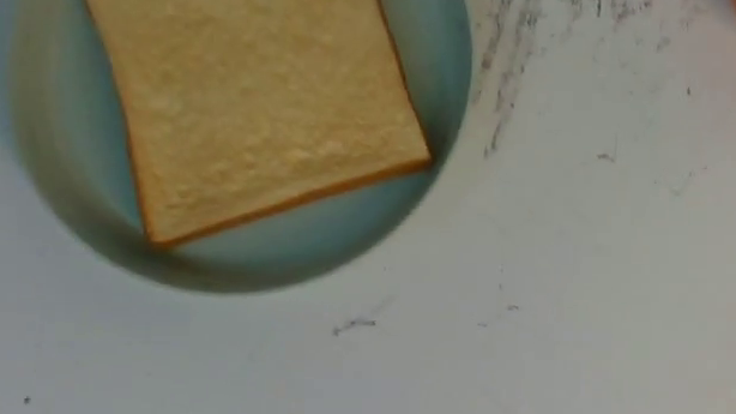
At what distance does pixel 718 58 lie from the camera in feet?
1.432

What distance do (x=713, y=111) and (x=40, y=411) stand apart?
29.7 cm

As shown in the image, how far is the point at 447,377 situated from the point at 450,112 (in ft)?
0.348

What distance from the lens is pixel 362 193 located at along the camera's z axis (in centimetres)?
44.3

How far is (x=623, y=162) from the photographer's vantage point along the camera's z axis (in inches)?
17.16

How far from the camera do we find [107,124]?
0.459 meters

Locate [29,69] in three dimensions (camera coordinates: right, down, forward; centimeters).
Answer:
(-13.9, -5.7, 46.0)

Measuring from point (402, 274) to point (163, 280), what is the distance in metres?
0.093

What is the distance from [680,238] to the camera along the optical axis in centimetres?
42.9

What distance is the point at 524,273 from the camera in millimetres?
435

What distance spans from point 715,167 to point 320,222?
0.530ft

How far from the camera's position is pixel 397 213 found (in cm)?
43.9

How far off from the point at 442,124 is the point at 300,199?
0.065m

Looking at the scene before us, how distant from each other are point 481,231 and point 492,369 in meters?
0.055

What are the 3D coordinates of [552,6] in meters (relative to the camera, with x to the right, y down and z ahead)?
(0.077, -0.084, 0.449)

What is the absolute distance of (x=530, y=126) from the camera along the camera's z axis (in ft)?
1.453

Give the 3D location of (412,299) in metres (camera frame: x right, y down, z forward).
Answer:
(0.018, 0.037, 0.440)

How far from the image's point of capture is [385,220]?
1.443ft
